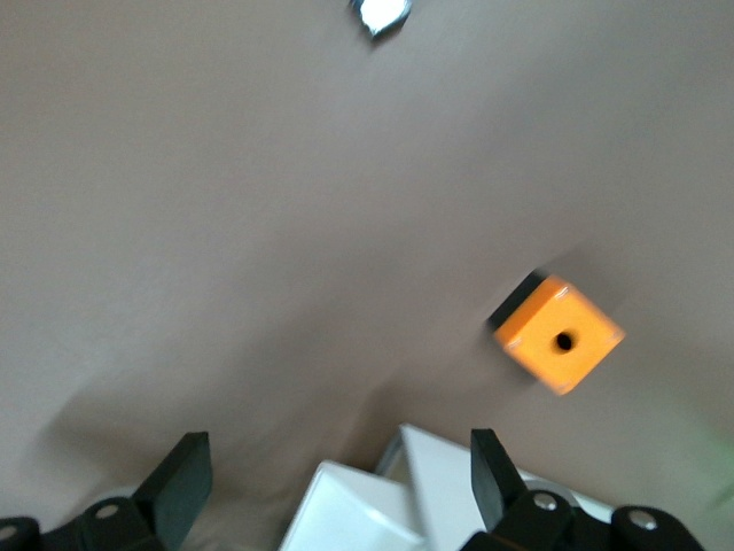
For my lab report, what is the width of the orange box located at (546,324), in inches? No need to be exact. 4
